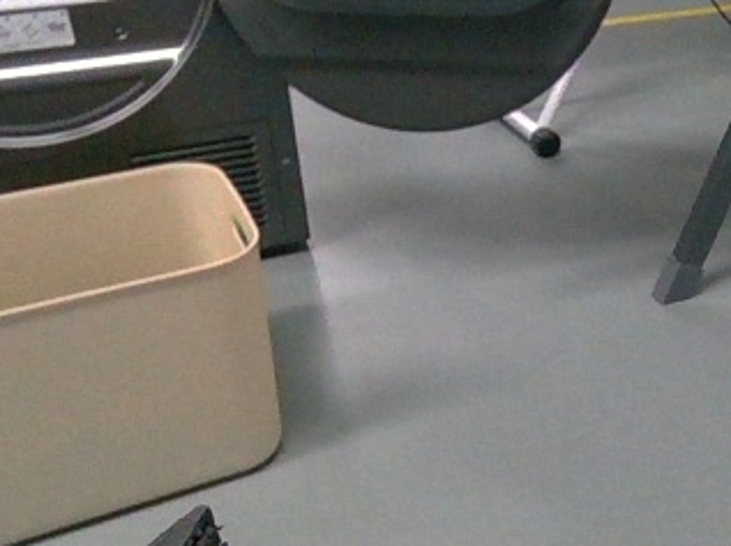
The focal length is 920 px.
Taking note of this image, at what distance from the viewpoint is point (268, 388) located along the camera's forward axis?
3.040 ft

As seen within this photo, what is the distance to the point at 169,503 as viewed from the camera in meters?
0.92

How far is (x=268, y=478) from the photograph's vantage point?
3.052 feet

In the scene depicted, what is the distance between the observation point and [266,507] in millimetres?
894

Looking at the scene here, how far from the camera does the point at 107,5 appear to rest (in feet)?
3.69

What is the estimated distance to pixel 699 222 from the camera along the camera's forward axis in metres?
1.17

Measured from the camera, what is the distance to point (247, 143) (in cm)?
123.2

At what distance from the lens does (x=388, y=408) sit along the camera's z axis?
1.01m

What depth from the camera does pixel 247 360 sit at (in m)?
0.90
